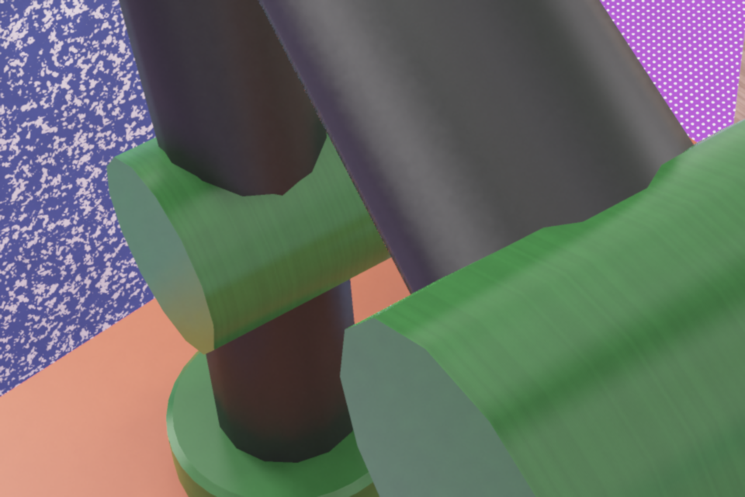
**What's the depth of the point at [201, 402] in this frame? In metres, please. Reply in plain English.**
Depth: 1.013 m.

**I'd like the distance from the camera to the point at [392, 243]. In metres, please. Reply in plain English.**
The camera is 0.458 m from the point at [392, 243].

**Let me know whether the point at [350, 457] is farther from the camera than 2 m. Answer yes or no.**
no

